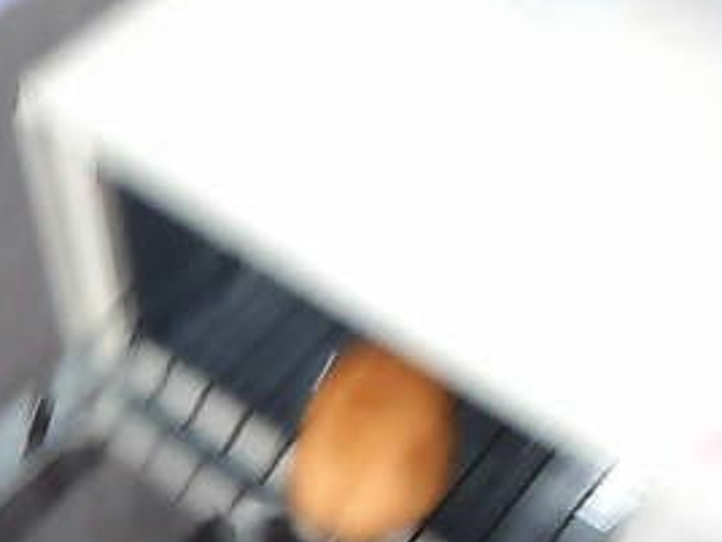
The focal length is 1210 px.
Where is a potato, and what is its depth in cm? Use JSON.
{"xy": [373, 440], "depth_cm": 47.1}
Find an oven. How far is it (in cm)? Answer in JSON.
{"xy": [583, 260], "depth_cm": 43.8}
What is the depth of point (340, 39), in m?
0.523
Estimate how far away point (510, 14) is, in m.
0.531
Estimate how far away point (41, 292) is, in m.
0.711
